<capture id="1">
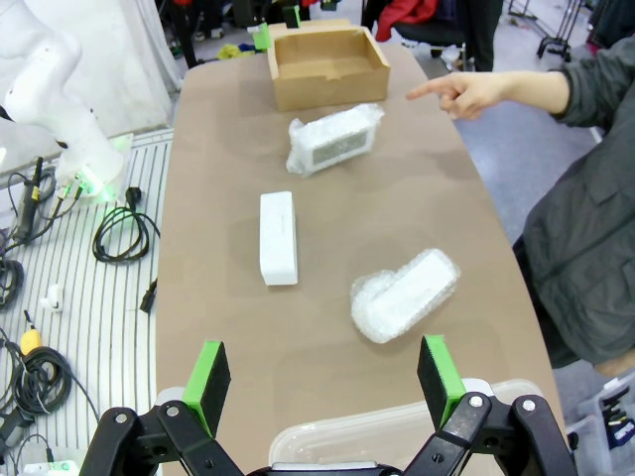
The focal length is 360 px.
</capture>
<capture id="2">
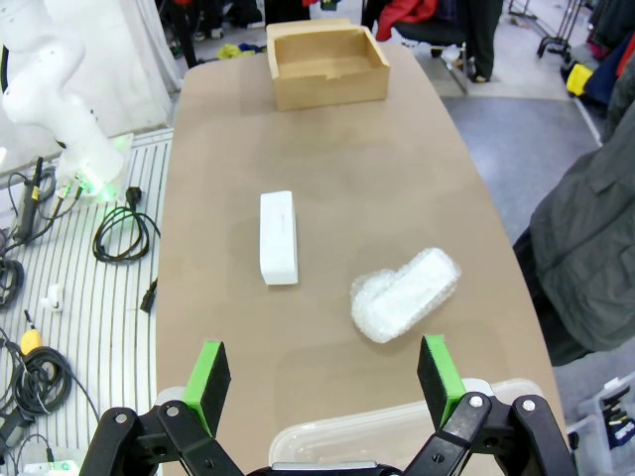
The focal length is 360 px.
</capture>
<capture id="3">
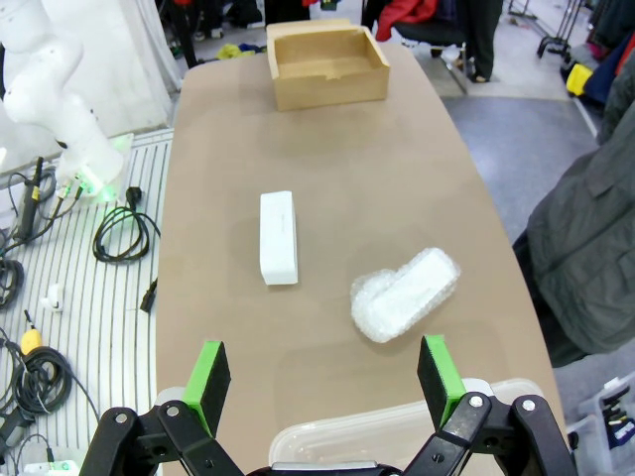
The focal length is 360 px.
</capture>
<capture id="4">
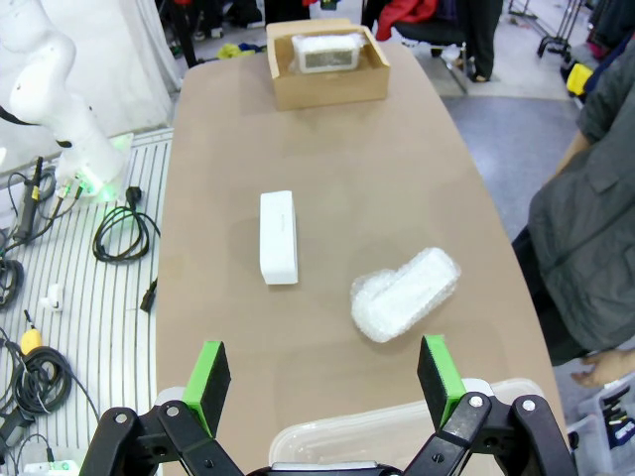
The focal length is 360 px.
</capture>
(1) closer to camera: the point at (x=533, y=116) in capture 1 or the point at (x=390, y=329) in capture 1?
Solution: the point at (x=390, y=329) in capture 1
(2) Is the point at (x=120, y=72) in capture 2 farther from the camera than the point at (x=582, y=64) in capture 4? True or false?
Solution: false
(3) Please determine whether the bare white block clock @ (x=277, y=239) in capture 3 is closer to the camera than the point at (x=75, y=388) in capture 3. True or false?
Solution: true
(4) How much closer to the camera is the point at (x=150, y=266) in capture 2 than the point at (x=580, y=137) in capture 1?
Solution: 1288 millimeters
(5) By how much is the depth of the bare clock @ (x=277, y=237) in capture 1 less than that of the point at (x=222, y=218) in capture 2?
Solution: 103 millimeters
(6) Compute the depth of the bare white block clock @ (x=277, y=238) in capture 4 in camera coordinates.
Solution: approx. 502 millimeters
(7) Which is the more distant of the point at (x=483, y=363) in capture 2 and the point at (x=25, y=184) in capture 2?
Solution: the point at (x=25, y=184) in capture 2
